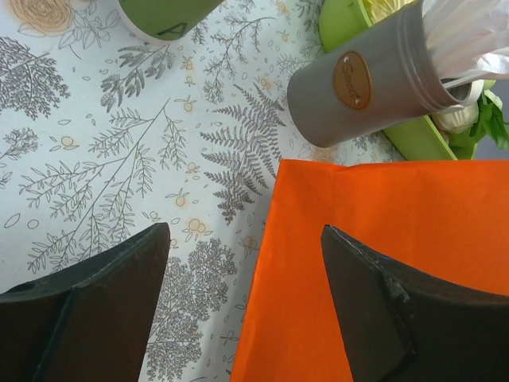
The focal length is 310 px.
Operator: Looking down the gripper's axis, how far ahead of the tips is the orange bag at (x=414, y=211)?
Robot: 5.2 cm
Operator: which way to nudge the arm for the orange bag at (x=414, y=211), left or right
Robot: Right
